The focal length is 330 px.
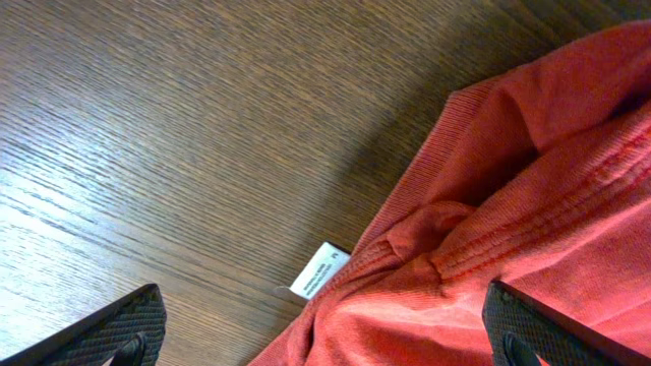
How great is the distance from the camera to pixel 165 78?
0.12m

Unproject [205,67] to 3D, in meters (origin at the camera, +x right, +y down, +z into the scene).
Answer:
(-0.044, -0.043, 0.121)

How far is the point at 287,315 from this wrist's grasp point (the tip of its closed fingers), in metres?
0.08

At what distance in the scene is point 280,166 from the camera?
135 mm

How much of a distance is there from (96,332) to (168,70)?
9.1cm

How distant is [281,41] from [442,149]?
7.1 centimetres

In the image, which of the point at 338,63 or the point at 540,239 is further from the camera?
the point at 338,63

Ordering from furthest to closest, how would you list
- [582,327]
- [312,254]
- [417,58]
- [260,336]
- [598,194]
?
[260,336] → [312,254] → [417,58] → [598,194] → [582,327]

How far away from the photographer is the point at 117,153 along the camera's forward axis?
0.447 ft

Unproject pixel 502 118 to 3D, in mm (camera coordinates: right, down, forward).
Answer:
(62, -23, 116)

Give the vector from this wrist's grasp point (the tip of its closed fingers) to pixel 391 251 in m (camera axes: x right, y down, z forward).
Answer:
(0.026, -0.007, 0.034)

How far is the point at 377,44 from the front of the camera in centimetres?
11.5

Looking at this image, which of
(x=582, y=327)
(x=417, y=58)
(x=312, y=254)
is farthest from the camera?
(x=312, y=254)

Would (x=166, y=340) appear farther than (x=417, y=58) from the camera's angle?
Yes

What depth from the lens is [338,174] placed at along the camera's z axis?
0.445ft

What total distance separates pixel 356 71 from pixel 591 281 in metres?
0.11

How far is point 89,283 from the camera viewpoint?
6.55 inches

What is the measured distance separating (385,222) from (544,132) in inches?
2.57

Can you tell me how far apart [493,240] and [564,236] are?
0.02 meters

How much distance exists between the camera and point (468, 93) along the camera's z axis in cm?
11.7

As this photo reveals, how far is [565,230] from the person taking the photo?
9.3cm

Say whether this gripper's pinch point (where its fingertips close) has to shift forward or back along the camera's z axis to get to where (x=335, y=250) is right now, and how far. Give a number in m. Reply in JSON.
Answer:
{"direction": "forward", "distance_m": 0.055}

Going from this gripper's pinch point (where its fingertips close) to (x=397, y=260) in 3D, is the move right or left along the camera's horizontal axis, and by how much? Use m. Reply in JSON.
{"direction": "right", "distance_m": 0.028}

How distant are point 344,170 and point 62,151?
0.388 feet

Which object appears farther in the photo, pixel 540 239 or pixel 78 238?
pixel 78 238

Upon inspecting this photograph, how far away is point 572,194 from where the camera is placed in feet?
0.30

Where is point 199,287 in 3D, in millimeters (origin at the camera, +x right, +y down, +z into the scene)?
(-63, 51, 164)
